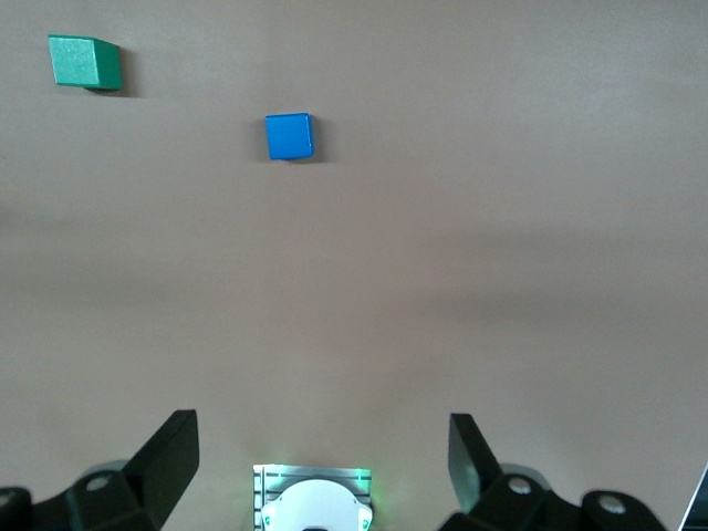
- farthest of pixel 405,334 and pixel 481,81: pixel 405,334
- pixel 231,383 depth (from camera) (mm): 660
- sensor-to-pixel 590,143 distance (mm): 553
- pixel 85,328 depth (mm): 625
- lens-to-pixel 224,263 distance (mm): 597
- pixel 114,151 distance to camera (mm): 545
